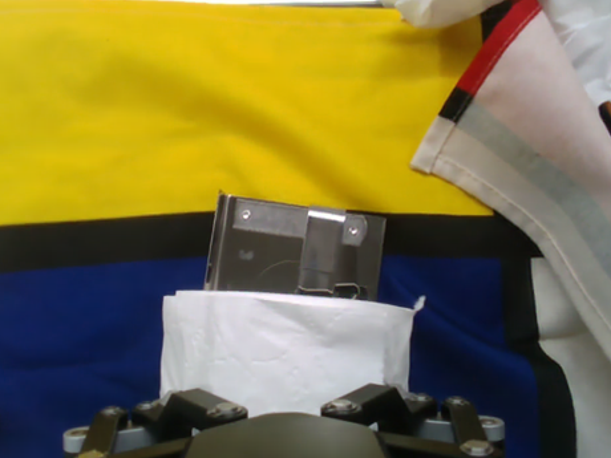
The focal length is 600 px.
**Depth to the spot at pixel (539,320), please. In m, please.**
Close to 0.369m.

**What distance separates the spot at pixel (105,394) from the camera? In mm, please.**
Maybe 340mm.

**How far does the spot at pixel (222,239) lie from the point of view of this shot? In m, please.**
Maybe 0.350m.

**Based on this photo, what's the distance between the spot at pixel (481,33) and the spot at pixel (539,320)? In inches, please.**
roughly 7.2in

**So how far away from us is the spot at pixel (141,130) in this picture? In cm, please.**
The camera is 35.5cm from the spot at pixel (141,130).

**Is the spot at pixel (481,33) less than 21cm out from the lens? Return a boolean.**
False

